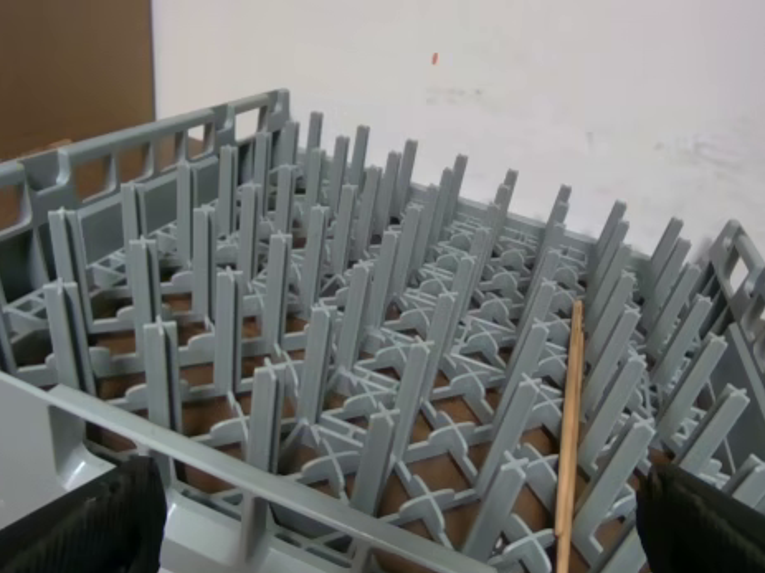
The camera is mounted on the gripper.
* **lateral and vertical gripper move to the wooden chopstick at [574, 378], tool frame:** 118 millimetres right, 141 millimetres down.
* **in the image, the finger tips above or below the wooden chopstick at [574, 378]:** Below.
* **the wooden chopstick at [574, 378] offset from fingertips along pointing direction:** 238 millimetres.
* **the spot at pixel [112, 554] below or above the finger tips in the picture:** Below.
